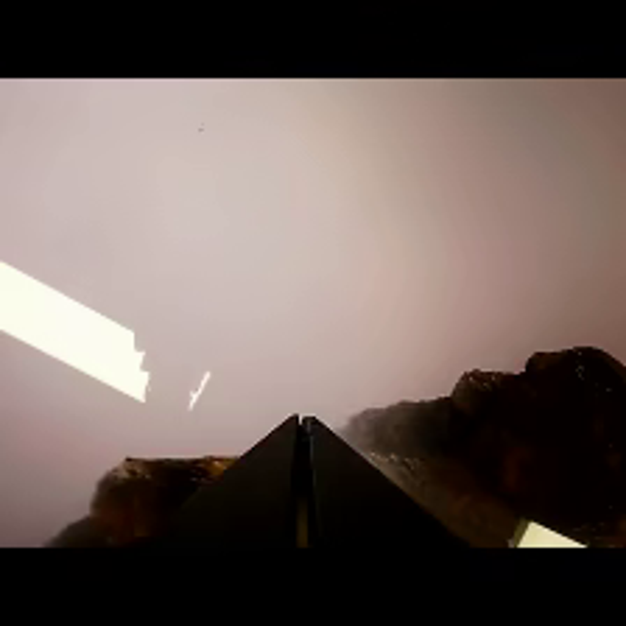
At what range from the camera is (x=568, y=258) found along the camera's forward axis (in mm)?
414

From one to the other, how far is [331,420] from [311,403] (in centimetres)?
1.6

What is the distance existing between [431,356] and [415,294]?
0.128 ft

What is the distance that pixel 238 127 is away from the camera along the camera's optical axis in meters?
0.376

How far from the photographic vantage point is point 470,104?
15.44 inches

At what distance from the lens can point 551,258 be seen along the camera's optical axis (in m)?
0.413

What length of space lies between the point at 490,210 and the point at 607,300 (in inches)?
3.82

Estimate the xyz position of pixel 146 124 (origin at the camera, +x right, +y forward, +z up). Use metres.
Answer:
(-0.080, 0.369, 0.109)

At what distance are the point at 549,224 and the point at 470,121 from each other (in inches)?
3.14

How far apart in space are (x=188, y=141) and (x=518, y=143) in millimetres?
194

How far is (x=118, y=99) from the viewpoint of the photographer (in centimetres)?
36.4

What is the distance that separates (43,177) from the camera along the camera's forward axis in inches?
14.33

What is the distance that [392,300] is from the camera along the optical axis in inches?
15.79

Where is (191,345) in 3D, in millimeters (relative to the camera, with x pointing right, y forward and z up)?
(-58, 388, -13)

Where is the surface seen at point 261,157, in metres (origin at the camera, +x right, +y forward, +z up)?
(-0.017, 0.381, 0.094)

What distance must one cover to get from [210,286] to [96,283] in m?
0.064

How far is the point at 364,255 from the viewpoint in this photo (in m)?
0.396

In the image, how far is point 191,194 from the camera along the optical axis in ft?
1.240
